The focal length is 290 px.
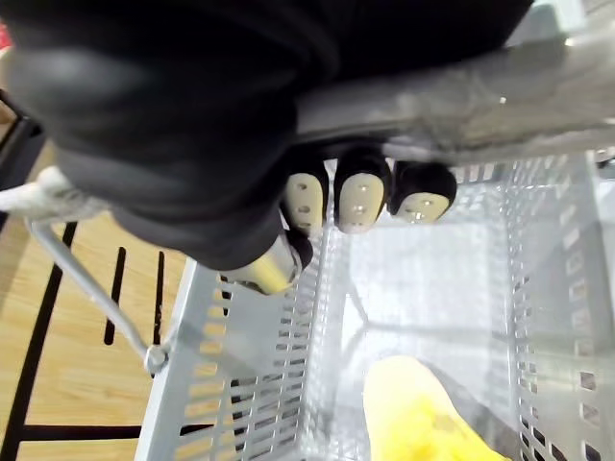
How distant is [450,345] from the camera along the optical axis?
0.278 meters

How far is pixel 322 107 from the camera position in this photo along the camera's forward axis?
72 millimetres

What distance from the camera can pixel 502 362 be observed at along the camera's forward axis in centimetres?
25.8

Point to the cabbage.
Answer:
[423, 413]

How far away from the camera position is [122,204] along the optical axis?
6.2 cm

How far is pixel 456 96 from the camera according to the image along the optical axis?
6.6cm

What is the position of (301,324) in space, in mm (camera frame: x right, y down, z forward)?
(2, 92, 326)

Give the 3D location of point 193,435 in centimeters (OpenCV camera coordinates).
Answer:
(-6.8, 12.5, 18.8)

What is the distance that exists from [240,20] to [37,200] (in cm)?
7.8

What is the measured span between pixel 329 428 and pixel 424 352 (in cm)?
12.4

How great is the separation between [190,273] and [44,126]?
0.172 meters

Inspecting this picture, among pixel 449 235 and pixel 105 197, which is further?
pixel 449 235

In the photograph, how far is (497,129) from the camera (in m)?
0.072

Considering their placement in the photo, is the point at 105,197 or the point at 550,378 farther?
the point at 550,378

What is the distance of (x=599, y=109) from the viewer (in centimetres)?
6.3

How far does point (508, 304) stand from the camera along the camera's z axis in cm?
27.0

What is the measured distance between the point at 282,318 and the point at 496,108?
264mm

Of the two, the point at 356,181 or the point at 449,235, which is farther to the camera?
the point at 449,235
